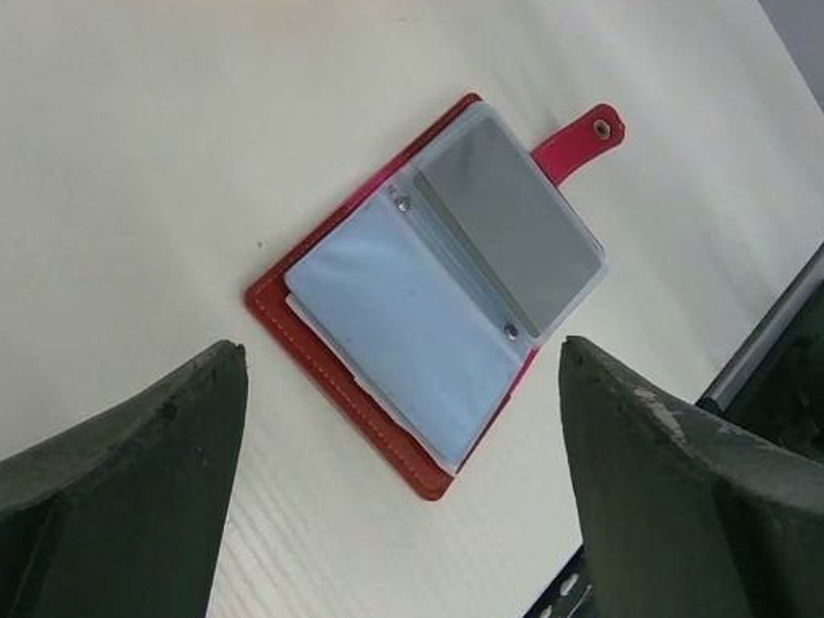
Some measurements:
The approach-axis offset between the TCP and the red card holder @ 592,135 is 0.18 metres.
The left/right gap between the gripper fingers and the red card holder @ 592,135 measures 0.09 metres right.
